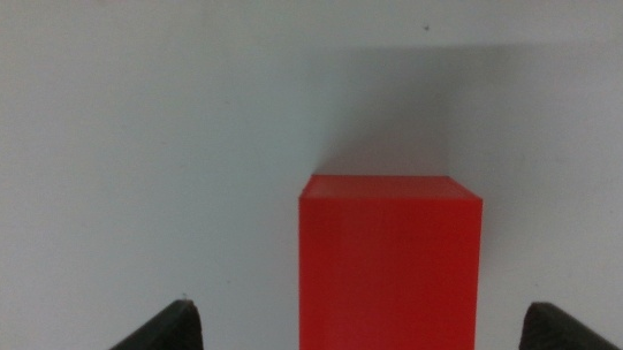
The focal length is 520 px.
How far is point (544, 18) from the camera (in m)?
0.179
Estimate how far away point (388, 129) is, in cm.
18.7
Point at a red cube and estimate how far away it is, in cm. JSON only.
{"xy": [387, 274], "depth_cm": 14.6}
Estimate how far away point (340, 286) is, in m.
0.147
